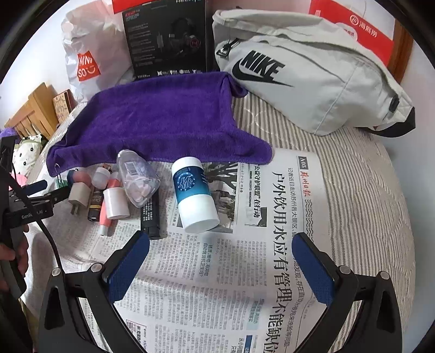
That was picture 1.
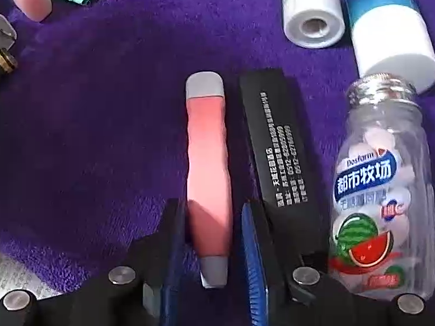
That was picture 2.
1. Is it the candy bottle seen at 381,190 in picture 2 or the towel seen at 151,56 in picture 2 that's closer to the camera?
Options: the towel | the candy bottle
the candy bottle
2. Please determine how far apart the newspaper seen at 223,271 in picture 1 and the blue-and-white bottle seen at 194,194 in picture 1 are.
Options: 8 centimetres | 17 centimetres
8 centimetres
